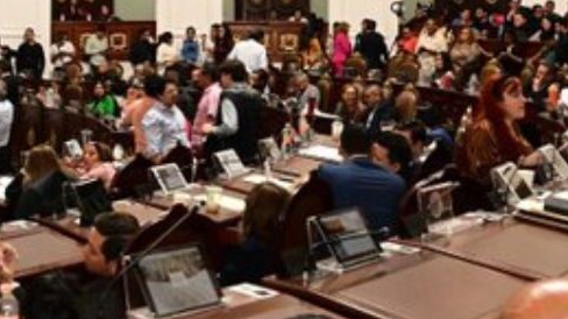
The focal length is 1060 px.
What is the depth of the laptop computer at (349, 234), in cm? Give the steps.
Opposite edges: (313, 247), (370, 230)
Actual size ≈ 23.1 cm
Size in the image = √((370 − 313)² + (247 − 230)²) = 59 px
Depth = focal length × actual size ÷ size in the image = 1060 × 23.1 ÷ 59 = 415.0 cm
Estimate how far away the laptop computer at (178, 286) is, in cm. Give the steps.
Opposite edges: (142, 292), (212, 273)
Actual size ≈ 23.1 cm
Size in the image = √((212 − 142)² + (292 − 273)²) = 73 px
Depth = focal length × actual size ÷ size in the image = 1060 × 23.1 ÷ 73 = 335.4 cm
